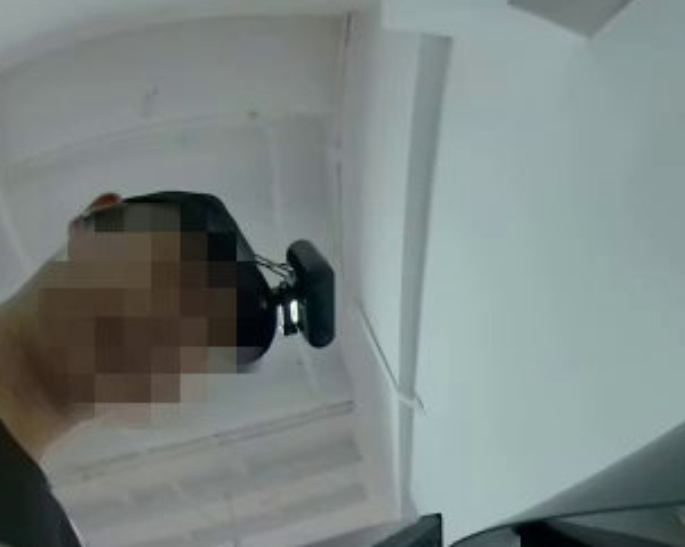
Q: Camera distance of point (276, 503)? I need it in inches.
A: approx. 144.5 inches
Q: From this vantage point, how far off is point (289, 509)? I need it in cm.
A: approx. 380.9 centimeters
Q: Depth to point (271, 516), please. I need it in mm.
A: approx. 3800 millimeters
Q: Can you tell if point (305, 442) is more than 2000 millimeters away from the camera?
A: yes
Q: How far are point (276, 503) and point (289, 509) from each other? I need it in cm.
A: approx. 28.2 centimeters
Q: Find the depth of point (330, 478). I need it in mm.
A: approx. 3664 millimeters
